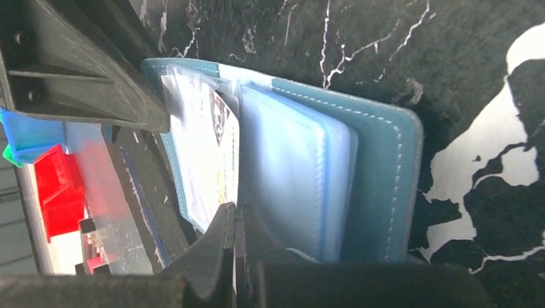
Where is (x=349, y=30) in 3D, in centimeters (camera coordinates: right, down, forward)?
(2.1, -3.4, 10.5)

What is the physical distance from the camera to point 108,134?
41.0 centimetres

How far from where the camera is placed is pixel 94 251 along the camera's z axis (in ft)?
2.63

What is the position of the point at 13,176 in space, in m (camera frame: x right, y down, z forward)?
(-1.623, 0.140, 2.163)

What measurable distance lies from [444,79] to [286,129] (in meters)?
0.05

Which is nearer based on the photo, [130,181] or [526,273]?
[526,273]

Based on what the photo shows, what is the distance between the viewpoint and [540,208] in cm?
7.7

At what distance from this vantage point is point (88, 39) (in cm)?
16.2

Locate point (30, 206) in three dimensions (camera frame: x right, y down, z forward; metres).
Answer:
(-1.458, 0.314, 2.085)

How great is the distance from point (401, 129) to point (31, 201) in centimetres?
252.1

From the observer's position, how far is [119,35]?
0.616 feet

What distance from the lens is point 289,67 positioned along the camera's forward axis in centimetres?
12.9

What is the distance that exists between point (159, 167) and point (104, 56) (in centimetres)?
13.8

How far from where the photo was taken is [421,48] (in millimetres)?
90

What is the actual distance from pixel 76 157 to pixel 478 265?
2.590 ft

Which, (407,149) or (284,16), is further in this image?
(284,16)

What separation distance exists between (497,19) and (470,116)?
2.0cm

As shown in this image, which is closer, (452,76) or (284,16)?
(452,76)

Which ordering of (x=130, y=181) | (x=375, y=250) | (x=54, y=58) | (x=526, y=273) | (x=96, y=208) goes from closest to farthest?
1. (x=526, y=273)
2. (x=375, y=250)
3. (x=54, y=58)
4. (x=130, y=181)
5. (x=96, y=208)

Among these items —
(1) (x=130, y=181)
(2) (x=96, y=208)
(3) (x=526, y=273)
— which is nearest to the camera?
(3) (x=526, y=273)

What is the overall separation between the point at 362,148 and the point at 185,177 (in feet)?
0.39

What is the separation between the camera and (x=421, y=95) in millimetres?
92

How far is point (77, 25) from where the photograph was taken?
0.16 m
